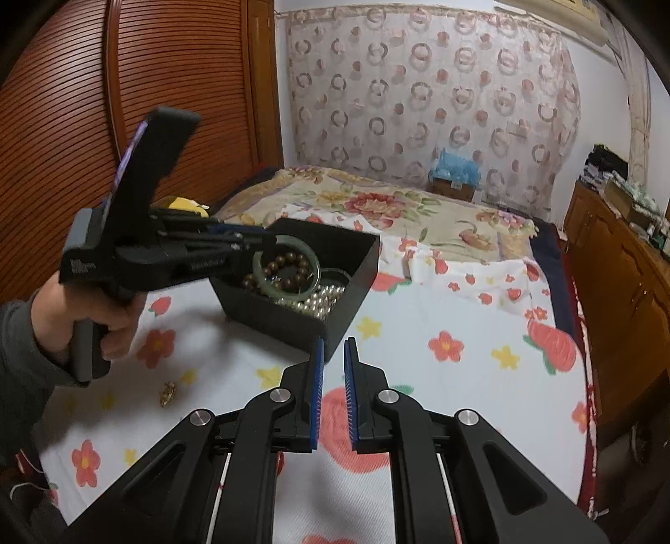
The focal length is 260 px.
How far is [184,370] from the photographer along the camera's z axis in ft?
0.693

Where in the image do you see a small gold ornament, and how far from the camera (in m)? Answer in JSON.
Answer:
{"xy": [168, 393], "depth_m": 0.187}

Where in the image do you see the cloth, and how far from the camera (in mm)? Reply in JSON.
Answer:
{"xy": [440, 376], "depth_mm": 200}

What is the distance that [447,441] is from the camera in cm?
6.4

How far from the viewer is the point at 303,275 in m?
0.290

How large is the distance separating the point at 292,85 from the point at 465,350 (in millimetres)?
2372

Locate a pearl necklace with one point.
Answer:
(314, 303)

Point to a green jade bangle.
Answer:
(287,288)

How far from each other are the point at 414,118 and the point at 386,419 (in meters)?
2.033

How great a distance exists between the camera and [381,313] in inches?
10.24

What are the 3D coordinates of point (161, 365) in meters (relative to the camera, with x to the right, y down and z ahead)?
(-0.178, 0.085, 0.213)

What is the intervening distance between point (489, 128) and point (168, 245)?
202.5 centimetres

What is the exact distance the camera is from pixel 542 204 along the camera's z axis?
55.21 inches

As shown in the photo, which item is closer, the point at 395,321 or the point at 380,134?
the point at 395,321

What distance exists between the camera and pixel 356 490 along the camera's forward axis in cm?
13.5

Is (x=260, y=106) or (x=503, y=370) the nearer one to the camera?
(x=503, y=370)

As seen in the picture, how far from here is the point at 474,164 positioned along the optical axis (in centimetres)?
154.1

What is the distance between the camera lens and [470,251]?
83.6cm

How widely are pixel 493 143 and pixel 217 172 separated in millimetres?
1801

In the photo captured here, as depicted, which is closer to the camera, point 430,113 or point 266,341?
point 266,341

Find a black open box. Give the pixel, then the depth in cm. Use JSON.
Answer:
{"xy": [359, 275], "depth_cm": 23.1}

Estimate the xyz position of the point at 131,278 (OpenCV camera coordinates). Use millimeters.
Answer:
(-107, -2, 106)

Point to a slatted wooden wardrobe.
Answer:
(167,84)
